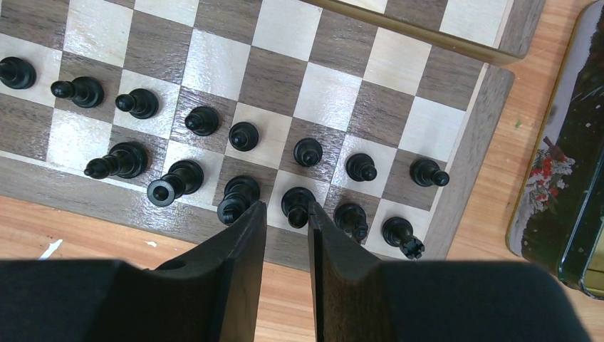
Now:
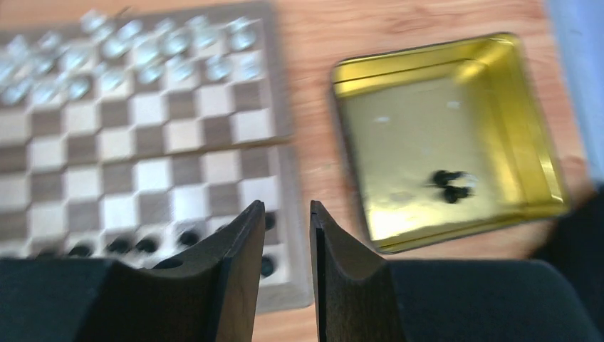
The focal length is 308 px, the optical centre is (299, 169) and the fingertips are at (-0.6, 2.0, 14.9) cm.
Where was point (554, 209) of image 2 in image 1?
out of view
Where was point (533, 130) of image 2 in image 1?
out of view
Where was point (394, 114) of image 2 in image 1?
out of view
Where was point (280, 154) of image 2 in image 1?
[488, 80]
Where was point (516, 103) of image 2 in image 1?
out of view
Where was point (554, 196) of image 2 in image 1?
out of view
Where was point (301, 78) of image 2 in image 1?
out of view
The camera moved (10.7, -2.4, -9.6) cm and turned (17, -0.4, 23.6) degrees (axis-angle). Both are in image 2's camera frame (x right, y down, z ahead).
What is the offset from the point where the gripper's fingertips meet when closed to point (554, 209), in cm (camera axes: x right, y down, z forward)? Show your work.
Same point in image 1: out of view, so can't triangulate
Estimated depth ≈ 25.9 cm
Right of the camera ≈ 21.8 cm
Down from the camera ≈ 3.4 cm
Offset = (right, down, depth) − fingertips = (21.8, 3.4, 25.9) − (-0.6, 2.0, 14.9) = (22.4, 1.4, 11.0) cm
Would closing now pinch that exact spot? no
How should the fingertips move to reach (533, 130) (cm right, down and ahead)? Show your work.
Same point in image 1: out of view, so can't triangulate
Estimated depth ≈ 27.1 cm
Right of the camera ≈ 20.9 cm
Down from the camera ≈ -3.5 cm
Offset = (right, down, depth) − fingertips = (20.9, -3.5, 27.1) − (-0.6, 2.0, 14.9) = (21.5, -5.5, 12.2) cm
Would closing now pinch that exact spot? no
